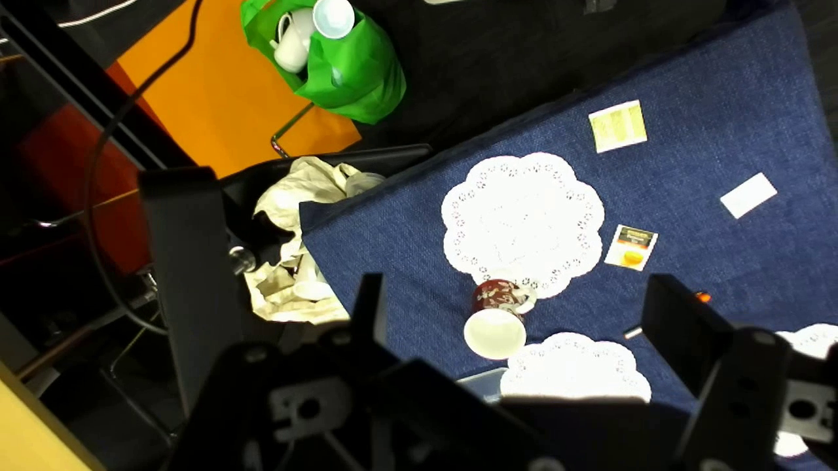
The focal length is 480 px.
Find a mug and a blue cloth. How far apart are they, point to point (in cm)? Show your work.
Mug: at (501, 299), depth ≈ 74.3 cm
Blue cloth: at (728, 99), depth ≈ 61.4 cm
Offset across the image ≈ 38.4 cm
Depth offset = 74.3 - 61.4 = 12.9 cm
Distance = √(offset across the image² + depth offset²) = √(38.4² + 12.9²) = 40.5 cm
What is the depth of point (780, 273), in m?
0.693
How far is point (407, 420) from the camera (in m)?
0.086
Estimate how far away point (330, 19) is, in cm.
116.2
